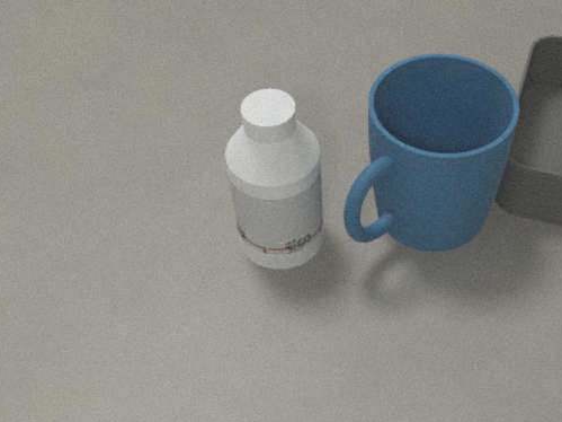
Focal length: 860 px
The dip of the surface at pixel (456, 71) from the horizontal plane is 89°.
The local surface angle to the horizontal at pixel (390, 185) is 86°.
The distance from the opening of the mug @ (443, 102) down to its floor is 9.1 centimeters.
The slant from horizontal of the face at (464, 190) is 87°.
